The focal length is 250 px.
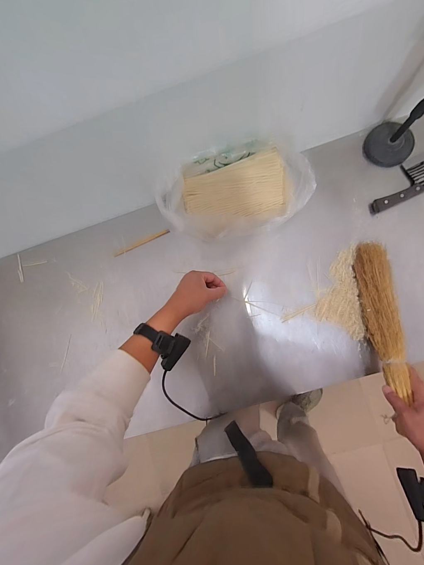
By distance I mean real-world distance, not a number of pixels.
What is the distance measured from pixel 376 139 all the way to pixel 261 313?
53.6 cm

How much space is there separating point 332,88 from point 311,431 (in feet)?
3.177

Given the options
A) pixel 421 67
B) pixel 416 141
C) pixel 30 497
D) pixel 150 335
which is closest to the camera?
pixel 30 497

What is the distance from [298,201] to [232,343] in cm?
39.0

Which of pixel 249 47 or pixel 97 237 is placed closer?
pixel 249 47

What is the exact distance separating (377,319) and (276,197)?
14.43 inches

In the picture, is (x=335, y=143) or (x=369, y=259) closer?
(x=369, y=259)

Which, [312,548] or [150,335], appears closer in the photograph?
[312,548]

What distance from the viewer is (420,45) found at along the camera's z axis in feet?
1.446

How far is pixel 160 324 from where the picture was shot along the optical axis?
44.4 centimetres

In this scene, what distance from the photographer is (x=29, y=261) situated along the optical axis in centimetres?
74.1

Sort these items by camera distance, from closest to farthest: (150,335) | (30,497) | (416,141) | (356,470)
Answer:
(30,497)
(150,335)
(416,141)
(356,470)

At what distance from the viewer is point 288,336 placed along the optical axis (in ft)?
2.092

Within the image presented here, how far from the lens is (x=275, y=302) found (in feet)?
2.129

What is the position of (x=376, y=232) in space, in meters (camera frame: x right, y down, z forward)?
(0.421, -0.127, 0.637)

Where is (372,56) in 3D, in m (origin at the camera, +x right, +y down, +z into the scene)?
(0.283, -0.399, 0.440)

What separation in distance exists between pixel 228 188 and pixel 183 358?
451mm

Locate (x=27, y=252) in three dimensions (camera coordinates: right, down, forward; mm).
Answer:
(-552, -90, 744)

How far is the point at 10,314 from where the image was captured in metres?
0.744

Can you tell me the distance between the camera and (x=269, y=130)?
1.928 ft

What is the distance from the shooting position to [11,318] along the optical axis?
74.3 centimetres

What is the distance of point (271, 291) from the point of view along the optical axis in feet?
2.139

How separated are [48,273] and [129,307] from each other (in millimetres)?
268
